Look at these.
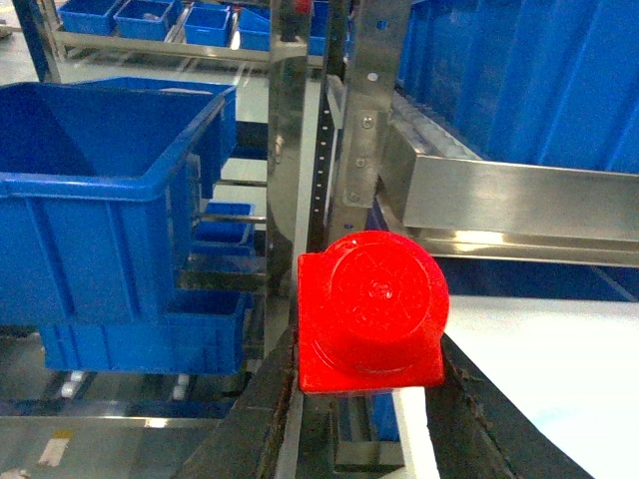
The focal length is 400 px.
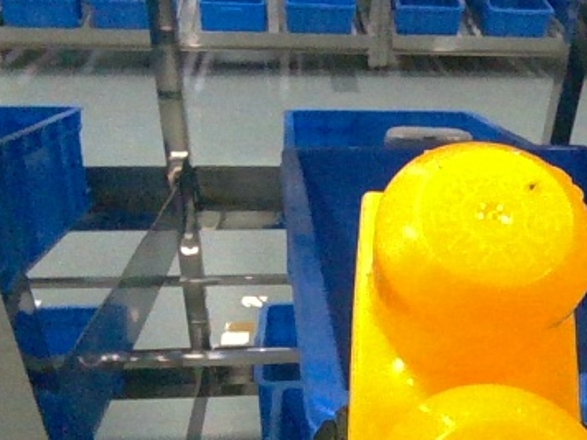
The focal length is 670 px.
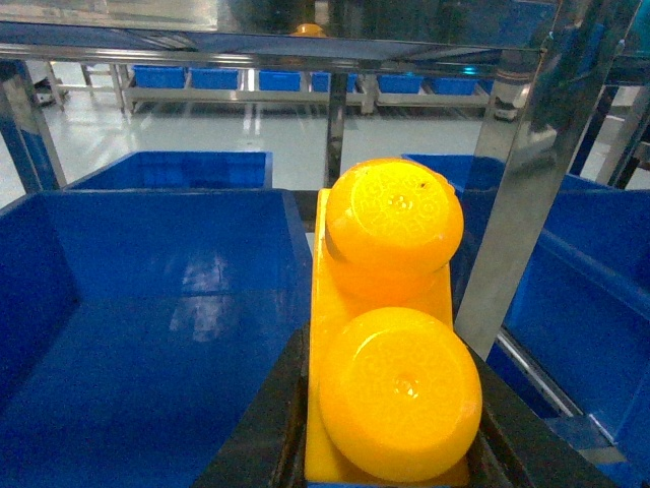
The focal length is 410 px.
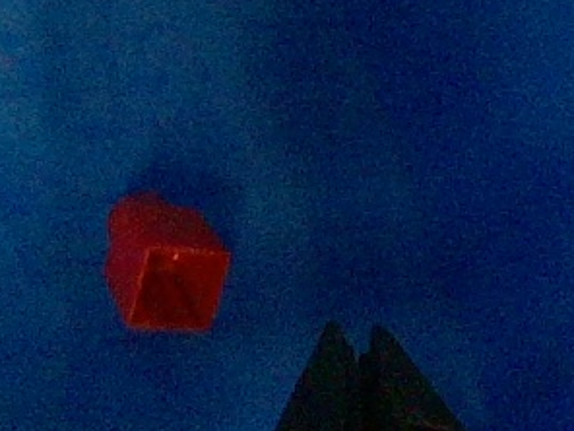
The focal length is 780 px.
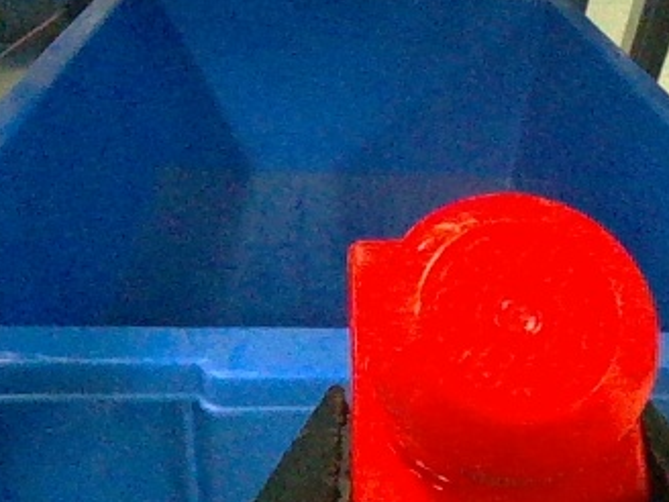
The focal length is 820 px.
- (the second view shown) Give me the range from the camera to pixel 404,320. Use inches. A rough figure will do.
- 3 inches.
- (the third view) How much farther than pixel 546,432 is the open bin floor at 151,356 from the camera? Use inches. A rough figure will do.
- 18 inches.
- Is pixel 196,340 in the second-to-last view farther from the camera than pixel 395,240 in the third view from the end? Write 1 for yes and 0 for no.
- 1
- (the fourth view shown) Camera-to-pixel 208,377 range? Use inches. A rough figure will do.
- 12 inches.
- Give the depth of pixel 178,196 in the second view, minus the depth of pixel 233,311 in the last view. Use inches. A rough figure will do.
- 22 inches.
